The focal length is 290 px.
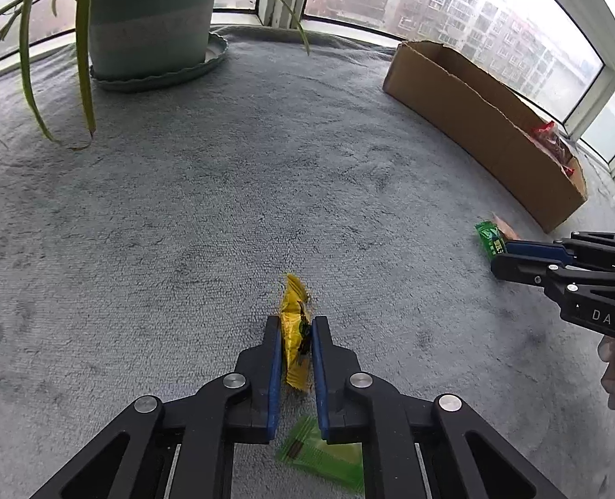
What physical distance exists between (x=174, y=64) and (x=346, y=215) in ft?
0.666

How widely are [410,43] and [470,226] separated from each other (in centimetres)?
22.3

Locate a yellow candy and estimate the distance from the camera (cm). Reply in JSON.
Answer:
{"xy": [294, 314], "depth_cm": 11.8}

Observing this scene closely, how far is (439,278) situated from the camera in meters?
0.166

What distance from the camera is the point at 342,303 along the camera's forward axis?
14.3 cm

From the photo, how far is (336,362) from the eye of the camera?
0.281 feet

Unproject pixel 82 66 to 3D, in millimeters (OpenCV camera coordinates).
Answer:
(-128, -106, 103)

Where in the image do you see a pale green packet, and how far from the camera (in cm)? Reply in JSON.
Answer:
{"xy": [326, 455], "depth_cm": 9.9}

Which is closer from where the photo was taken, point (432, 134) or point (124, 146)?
point (124, 146)

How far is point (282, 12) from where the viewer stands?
0.282 meters

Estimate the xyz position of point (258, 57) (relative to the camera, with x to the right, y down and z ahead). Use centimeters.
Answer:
(-5.3, -21.5, 26.8)

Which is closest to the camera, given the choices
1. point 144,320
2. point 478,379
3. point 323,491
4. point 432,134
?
point 323,491

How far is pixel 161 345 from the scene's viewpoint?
0.367 feet

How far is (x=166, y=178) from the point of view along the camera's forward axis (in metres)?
0.158

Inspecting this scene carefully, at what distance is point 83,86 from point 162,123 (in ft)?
0.247

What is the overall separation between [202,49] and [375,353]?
0.291 meters

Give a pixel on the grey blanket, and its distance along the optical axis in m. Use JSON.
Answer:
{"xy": [209, 202], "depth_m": 0.156}

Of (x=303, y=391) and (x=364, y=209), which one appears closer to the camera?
(x=303, y=391)

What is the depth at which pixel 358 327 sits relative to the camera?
0.138 meters

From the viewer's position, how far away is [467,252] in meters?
0.183
